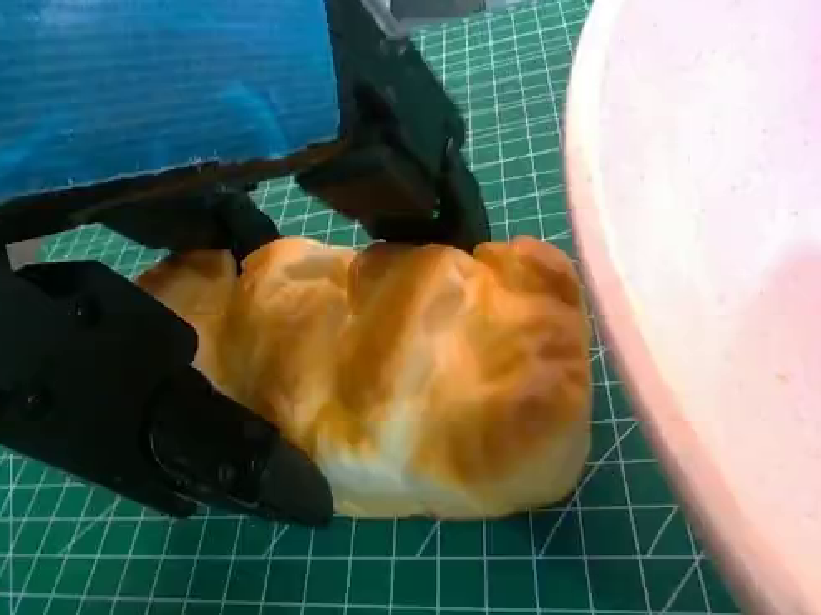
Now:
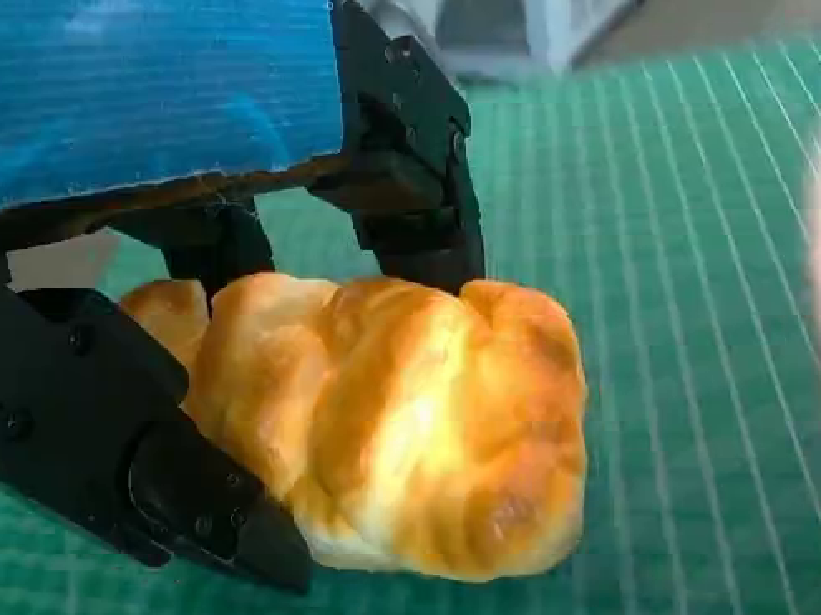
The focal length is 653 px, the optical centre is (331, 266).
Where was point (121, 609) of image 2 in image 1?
[61, 555]
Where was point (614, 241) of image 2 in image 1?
[526, 169]
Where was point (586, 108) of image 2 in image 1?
[503, 49]
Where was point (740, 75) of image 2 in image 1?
out of view
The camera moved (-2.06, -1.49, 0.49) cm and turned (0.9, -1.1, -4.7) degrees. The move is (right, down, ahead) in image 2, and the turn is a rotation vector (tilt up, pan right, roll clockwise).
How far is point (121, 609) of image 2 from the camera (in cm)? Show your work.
Same point in image 1: (61, 555)
Lens distortion: small
Without the rotation = (61, 555) rotated by (-0.9, 1.1, 4.7) degrees = (51, 542)
Disparity in x = 51 − 121 = -70 px
Pixels from centre = 51 − 331 = -280 px
Depth = (focal length × move right − pixels from centre × move ahead) / disparity = (653 × (-2.06) − (-280) × 0.49) / (-70) = (-1345.18 − (-137.2)) / (-70) = -1207.98 / (-70) = 17.3 cm
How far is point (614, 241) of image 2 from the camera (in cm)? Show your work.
Same point in image 1: (526, 169)
Lens distortion: small
Without the rotation = (526, 169) rotated by (-0.9, 1.1, 4.7) degrees = (546, 196)
Disparity in x = 546 − 614 = -68 px
Pixels from centre = 546 − 331 = 215 px
Depth = (focal length × move right − pixels from centre × move ahead) / disparity = (653 × (-2.06) − 215 × 0.49) / (-68) = (-1345.18 − 105.35) / (-68) = -1450.53 / (-68) = 21.3 cm
